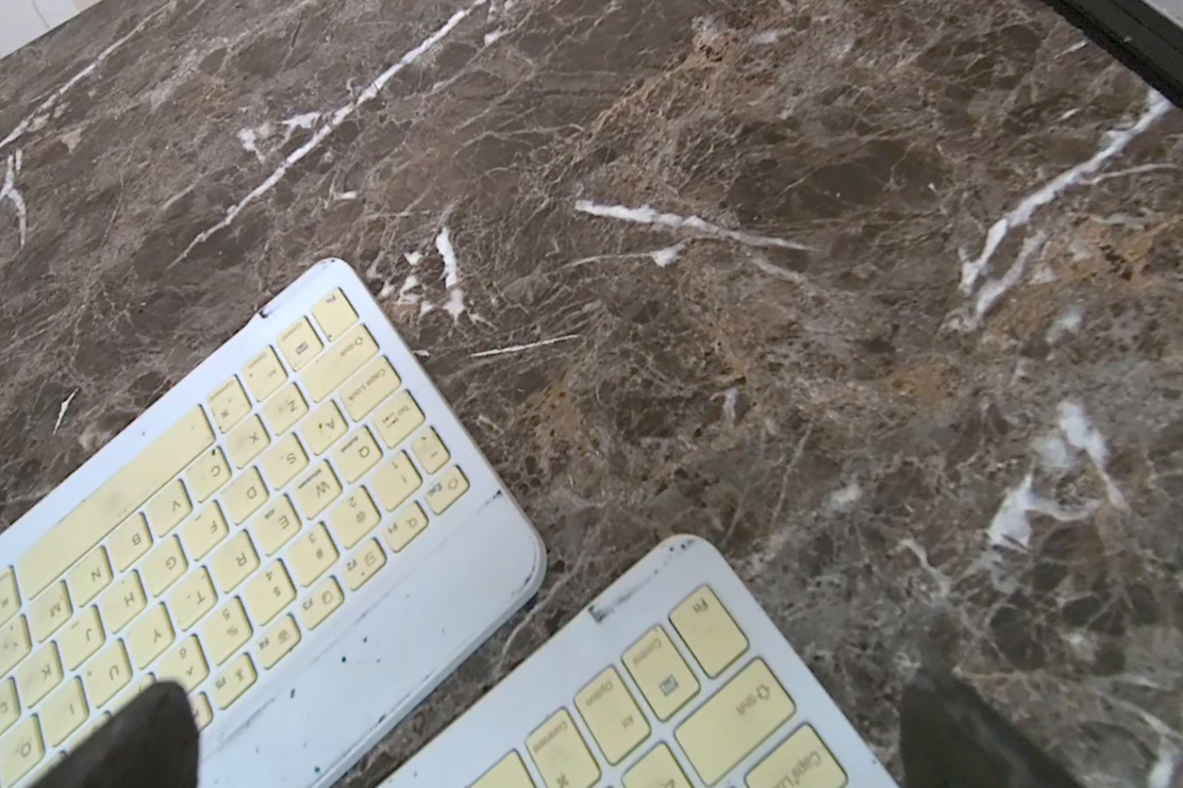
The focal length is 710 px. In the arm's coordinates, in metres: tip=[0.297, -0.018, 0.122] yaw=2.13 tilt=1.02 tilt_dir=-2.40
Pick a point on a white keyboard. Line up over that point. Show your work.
White keyboard: at (290, 534)
Spot straight below the gripper: (664, 732)
Gap right in the image: about -0.119 m
Gap up in the image: about 0.053 m
Image right, in the arm's axes = (cos(yaw), sin(yaw)) = (cos(2.13), sin(2.13)) = (-0.531, 0.848)
Image up, in the arm's axes = (-sin(yaw), cos(yaw)) = (-0.848, -0.531)
Move = gap right * image right + gap up * image up = -0.119 * (-0.531, 0.848) + 0.053 * (-0.848, -0.531) = (0.018, -0.129) m
New position = tip + move = (0.297, -0.018) + (0.018, -0.129) = (0.315, -0.147) m
Length of the move = sqrt(0.018^2 + (-0.129)^2) = 0.130 m
Lined up before the move (within 0.02 m)? 0.130 >= 0.02, so no
